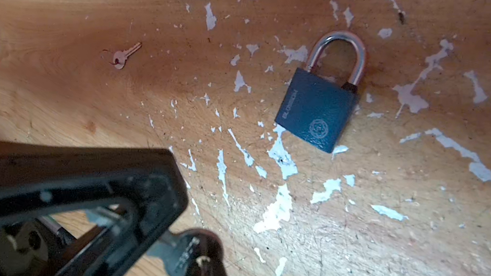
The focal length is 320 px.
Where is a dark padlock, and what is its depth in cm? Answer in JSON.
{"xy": [316, 107], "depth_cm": 18.3}
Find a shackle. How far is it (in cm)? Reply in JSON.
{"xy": [338, 35], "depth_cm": 18.3}
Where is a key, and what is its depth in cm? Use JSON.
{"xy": [121, 55], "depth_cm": 31.1}
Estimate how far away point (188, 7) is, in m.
0.262
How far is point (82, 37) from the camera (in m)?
0.351
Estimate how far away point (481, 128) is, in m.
0.151
